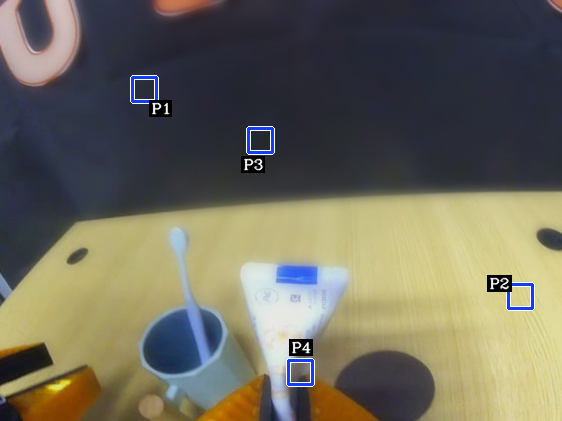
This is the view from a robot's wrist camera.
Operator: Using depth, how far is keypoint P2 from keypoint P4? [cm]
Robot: Best guess: 28.6 centimetres.
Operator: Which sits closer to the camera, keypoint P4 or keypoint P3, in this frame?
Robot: Should be keypoint P4.
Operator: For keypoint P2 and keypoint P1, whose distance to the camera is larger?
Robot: Farther: keypoint P1
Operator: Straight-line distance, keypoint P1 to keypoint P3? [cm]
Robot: Roughly 20.5 centimetres.
